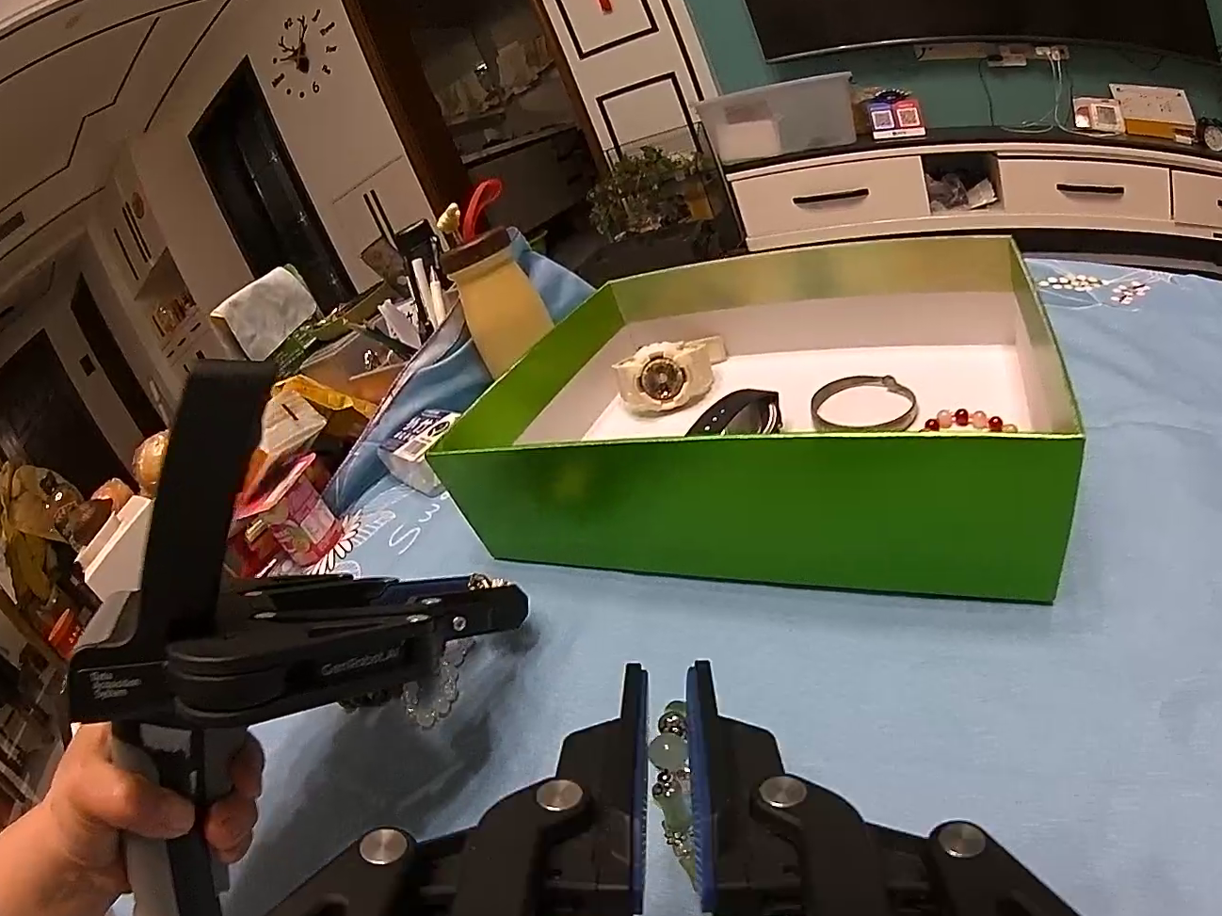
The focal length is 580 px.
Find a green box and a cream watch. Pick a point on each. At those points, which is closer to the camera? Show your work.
Green box: at (912, 512), depth: about 17.5 cm
Cream watch: at (667, 377), depth: about 34.9 cm
Comparison: 17.5 < 34.9
Closer to the camera: green box
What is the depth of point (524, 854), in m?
0.061
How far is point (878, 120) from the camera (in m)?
1.322
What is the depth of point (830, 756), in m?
0.170
